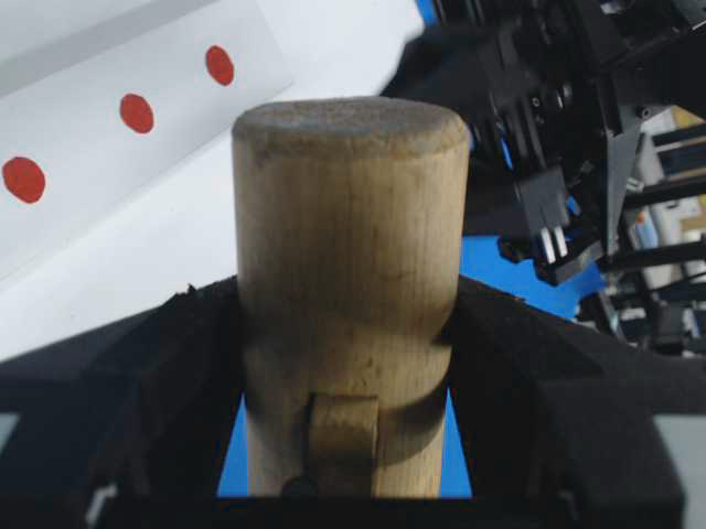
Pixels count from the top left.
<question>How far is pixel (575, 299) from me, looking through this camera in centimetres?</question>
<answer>roughly 74.9 cm</answer>
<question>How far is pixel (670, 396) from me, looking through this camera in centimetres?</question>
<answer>roughly 8.9 cm</answer>
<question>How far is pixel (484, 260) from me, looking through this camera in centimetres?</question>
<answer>roughly 60.0 cm</answer>
